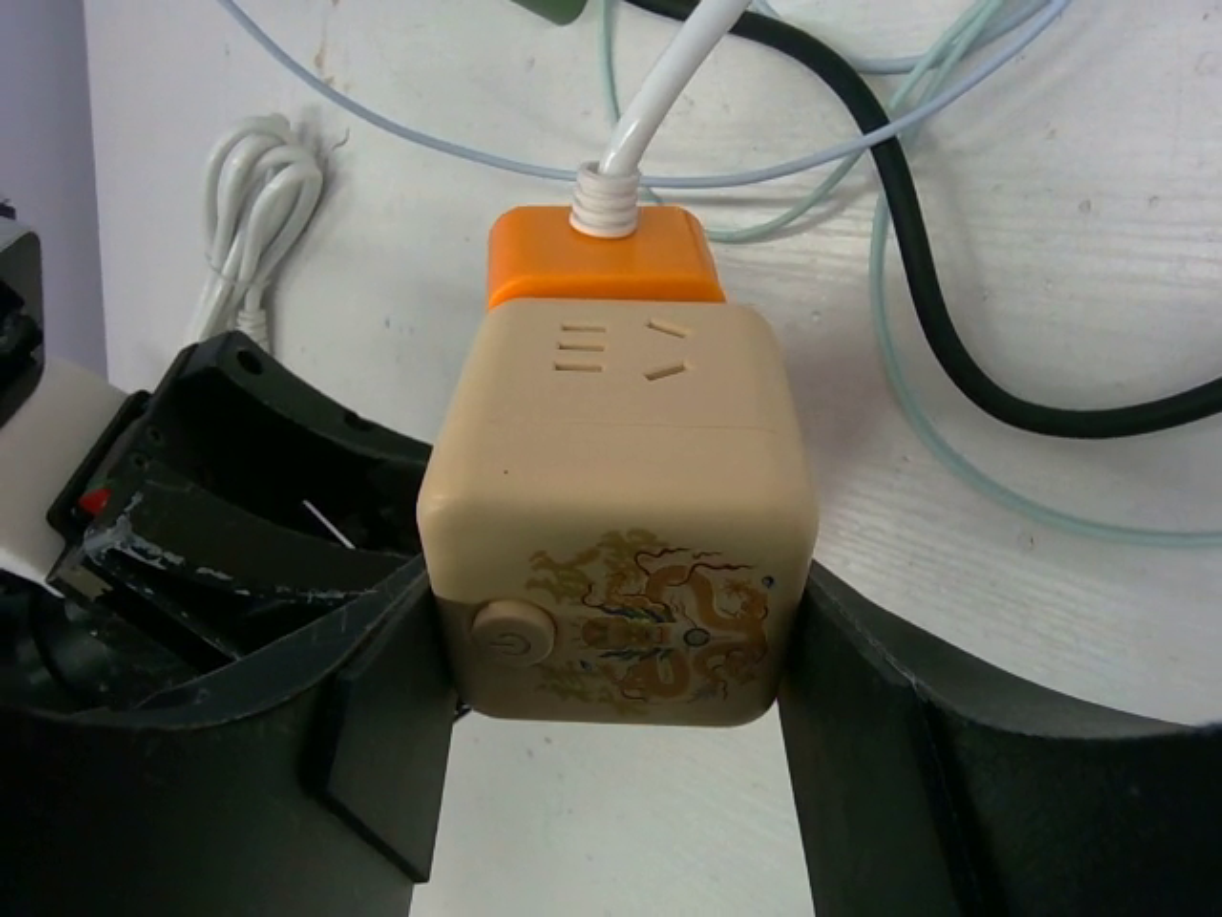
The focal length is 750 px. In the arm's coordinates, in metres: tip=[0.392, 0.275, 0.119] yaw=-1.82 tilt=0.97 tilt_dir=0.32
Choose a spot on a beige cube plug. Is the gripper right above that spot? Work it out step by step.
Beige cube plug: pixel (617, 507)
Where the gripper would land: (833, 500)
Error right in the image ≈ 0.030 m, after correcting for the viewing angle (in raw pixels, the point is left of the landing spot)
Error up in the image ≈ 0.018 m
Image right, in the arm's axes = (cos(yaw), sin(yaw)) = (cos(-1.82), sin(-1.82)) = (-0.247, -0.969)
Image up, in the arm's axes = (-sin(yaw), cos(yaw)) = (0.969, -0.247)
Move = error right * image right + error up * image up = 0.030 * (-0.247, -0.969) + 0.018 * (0.969, -0.247) = (0.010, -0.034) m
New position = tip + move = (0.392, 0.275) + (0.010, -0.034) = (0.402, 0.241) m
Distance to move = sqrt(0.010^2 + (-0.034)^2) = 0.035 m
Lined up (within 0.02 m)? 0.035 >= 0.02, so no
